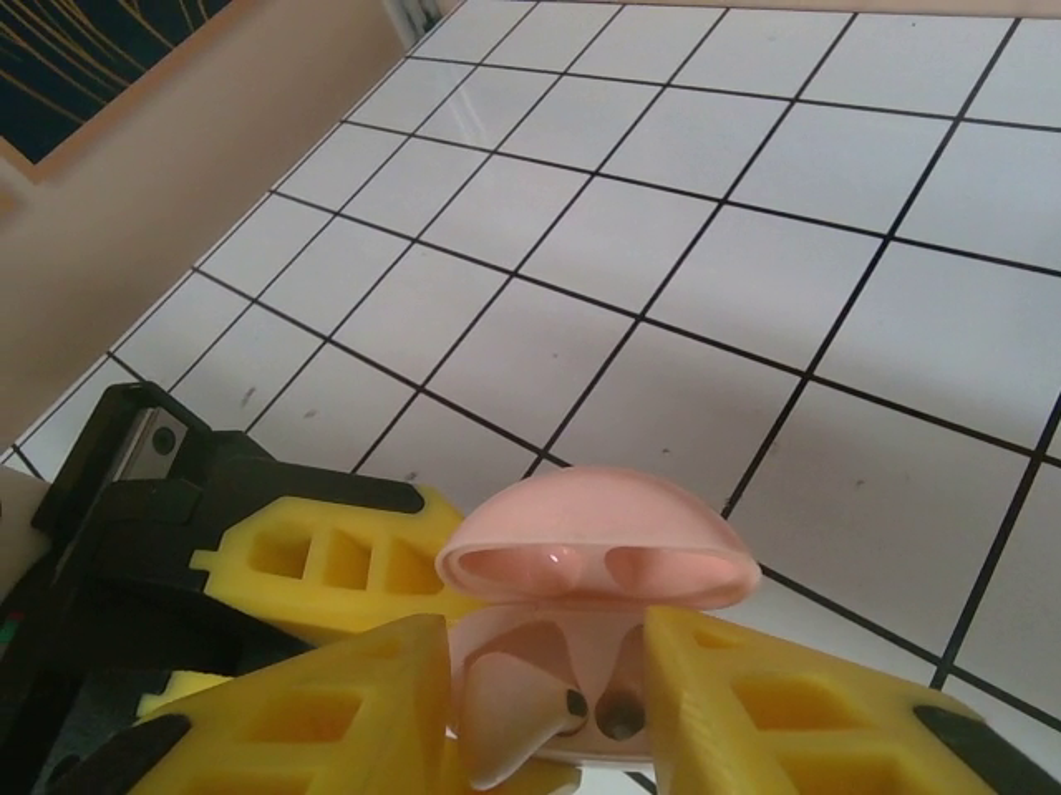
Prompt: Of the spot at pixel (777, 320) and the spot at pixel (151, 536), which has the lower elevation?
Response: the spot at pixel (777, 320)

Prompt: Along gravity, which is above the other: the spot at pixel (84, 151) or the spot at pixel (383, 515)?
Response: the spot at pixel (383, 515)

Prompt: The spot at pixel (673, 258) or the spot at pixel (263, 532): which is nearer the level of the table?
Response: the spot at pixel (673, 258)

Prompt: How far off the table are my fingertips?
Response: 20.4cm

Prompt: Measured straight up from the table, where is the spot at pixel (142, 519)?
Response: 20.8cm

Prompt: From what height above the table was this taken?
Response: 29.6cm

